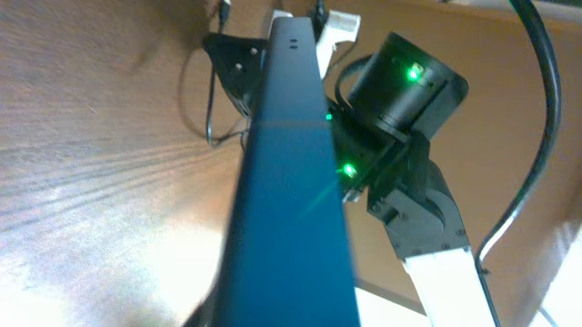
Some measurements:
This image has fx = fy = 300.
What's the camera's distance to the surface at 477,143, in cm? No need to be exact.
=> The surface at 477,143 sits 78 cm from the camera.
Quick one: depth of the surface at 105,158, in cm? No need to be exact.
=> Measured from the camera, the surface at 105,158 is 22 cm away.
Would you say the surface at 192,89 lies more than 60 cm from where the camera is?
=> nope
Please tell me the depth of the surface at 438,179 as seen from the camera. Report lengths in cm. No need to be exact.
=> The surface at 438,179 lies at roughly 24 cm from the camera.
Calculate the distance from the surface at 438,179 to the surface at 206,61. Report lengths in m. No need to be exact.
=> The straight-line distance between the surface at 438,179 and the surface at 206,61 is 0.26 m.
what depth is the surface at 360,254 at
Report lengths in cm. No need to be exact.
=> The camera is separated from the surface at 360,254 by 92 cm.
